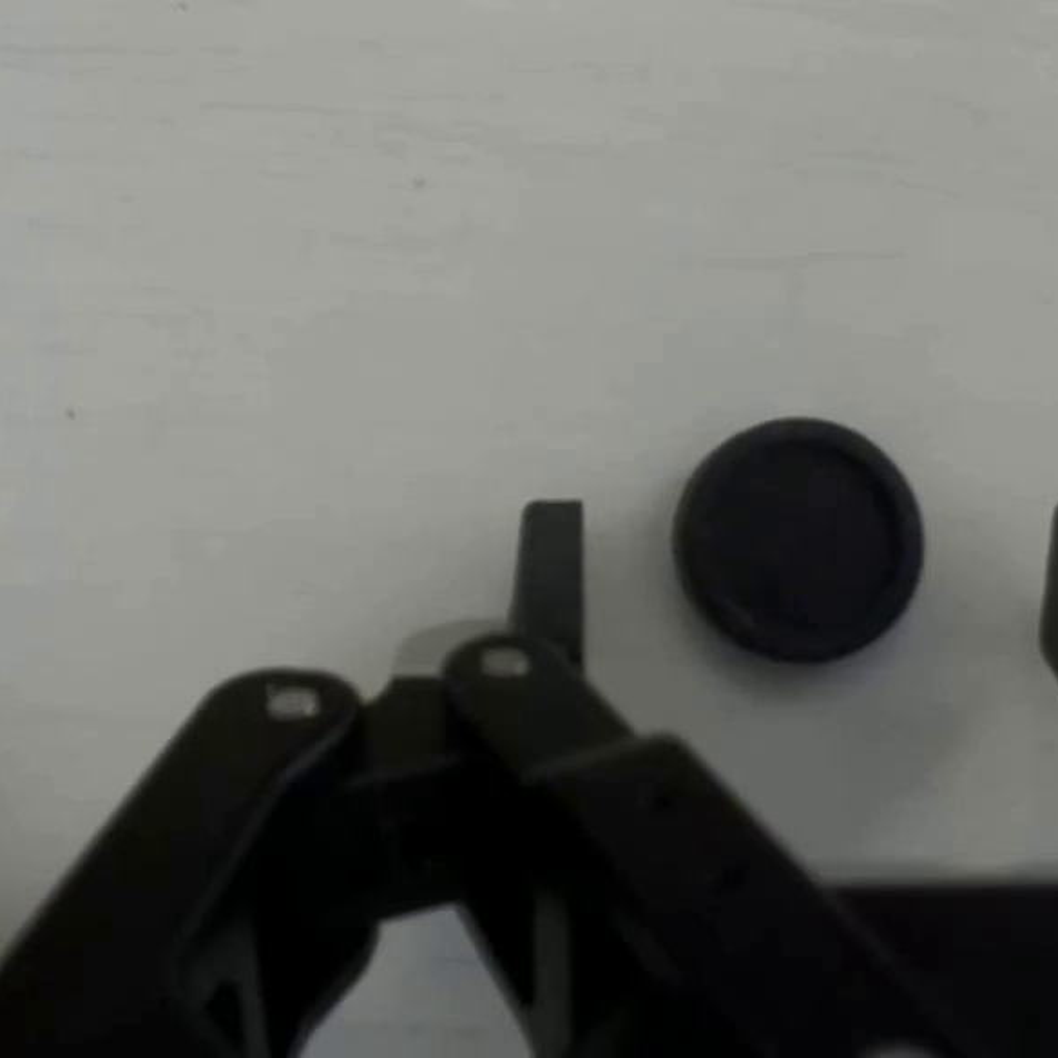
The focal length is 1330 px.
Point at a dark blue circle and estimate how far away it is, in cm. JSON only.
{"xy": [801, 542], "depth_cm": 16.8}
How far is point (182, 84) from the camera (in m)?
0.177
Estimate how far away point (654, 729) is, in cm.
16.9
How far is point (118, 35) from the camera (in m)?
0.177
